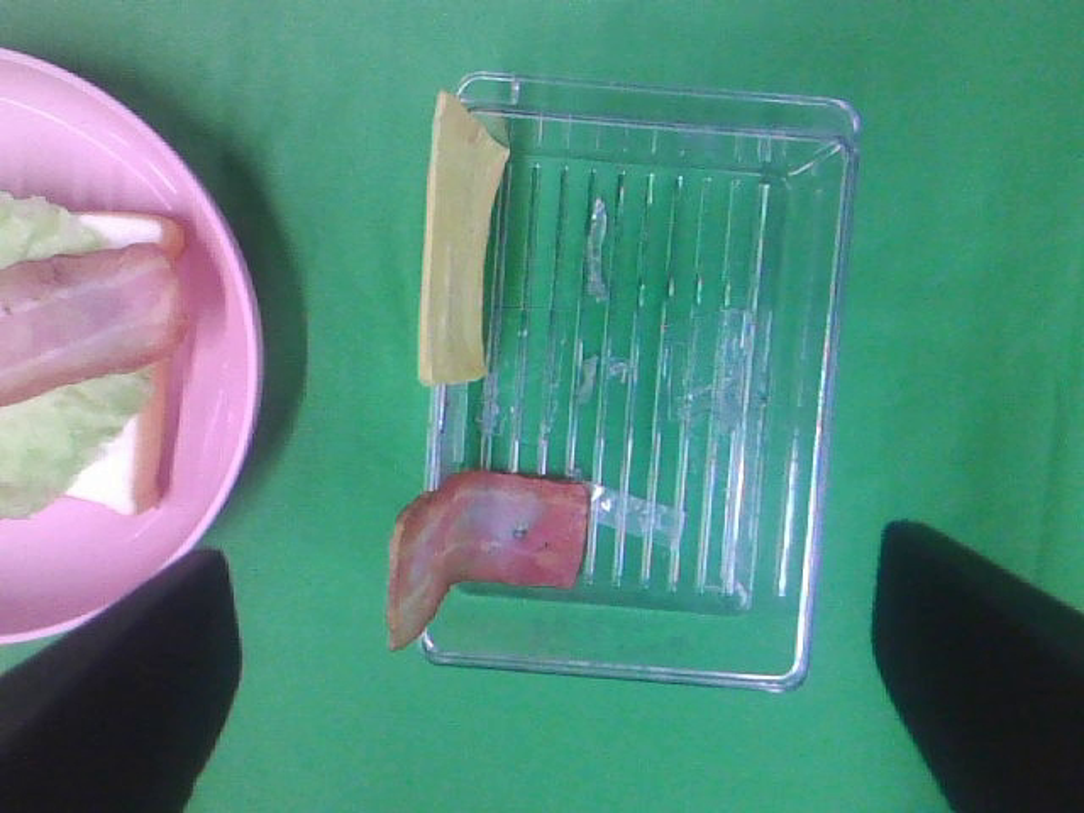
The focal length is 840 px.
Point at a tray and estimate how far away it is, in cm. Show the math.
Pixel: (668, 261)
Endpoints: (609, 676), (661, 89)
Apparent span = √((661 − 609)² + (676 − 89)²) = 589 px
Physical span ≈ 23.1 cm
Depth = focal length × physical span ÷ apparent span = 840 × 23.1 ÷ 589 = 32.9 cm
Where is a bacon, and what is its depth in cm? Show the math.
Pixel: (92, 314)
Endpoints: (74, 256), (95, 376)
Apparent span = √((95 − 74)² + (376 − 256)²) = 122 px
Physical span ≈ 4.2 cm
Depth = focal length × physical span ÷ apparent span = 840 × 4.2 ÷ 122 = 28.9 cm
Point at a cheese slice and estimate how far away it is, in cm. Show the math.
Pixel: (468, 160)
Endpoints: (445, 383), (472, 117)
Apparent span = √((472 − 445)² + (383 − 117)²) = 267 px
Physical span ≈ 8.6 cm
Depth = focal length × physical span ÷ apparent span = 840 × 8.6 ÷ 267 = 27.1 cm
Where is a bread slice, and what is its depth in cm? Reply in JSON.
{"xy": [122, 481], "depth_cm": 30.7}
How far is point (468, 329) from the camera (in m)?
0.303
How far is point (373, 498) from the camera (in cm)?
33.4
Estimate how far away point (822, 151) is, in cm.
32.3
